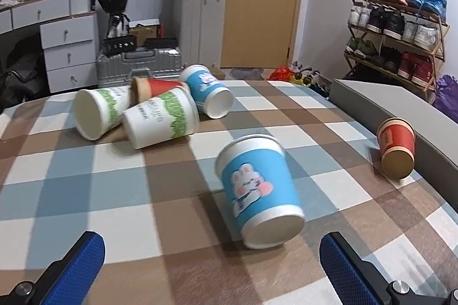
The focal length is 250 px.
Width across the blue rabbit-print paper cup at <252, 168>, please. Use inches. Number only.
2.2

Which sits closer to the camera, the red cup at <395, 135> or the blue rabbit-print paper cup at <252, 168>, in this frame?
blue rabbit-print paper cup

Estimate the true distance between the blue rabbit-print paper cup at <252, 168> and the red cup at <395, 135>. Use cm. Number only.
26.3

